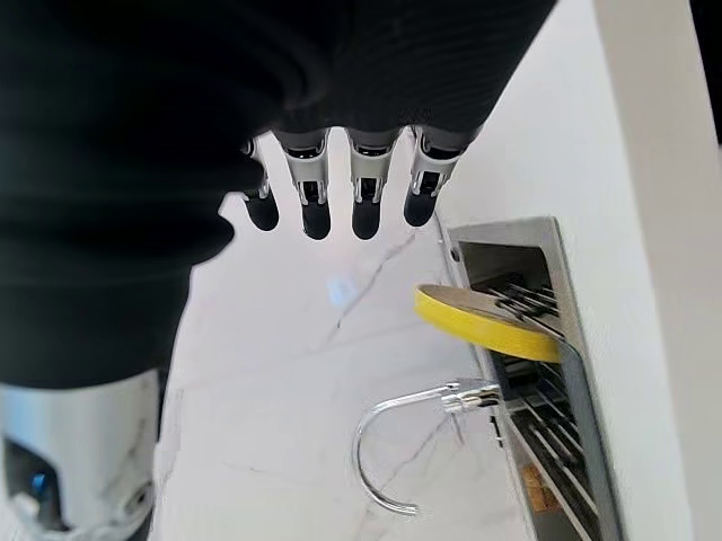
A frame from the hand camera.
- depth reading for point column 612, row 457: 0.264 metres.
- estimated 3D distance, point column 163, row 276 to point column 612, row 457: 0.332 metres.
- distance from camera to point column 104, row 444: 0.064 metres.
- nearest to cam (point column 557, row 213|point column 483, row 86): Point column 483, row 86.
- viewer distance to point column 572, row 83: 0.198 metres.
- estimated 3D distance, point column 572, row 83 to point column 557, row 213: 0.088 metres.
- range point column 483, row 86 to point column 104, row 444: 0.100 metres.
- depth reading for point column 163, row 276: 0.063 metres.
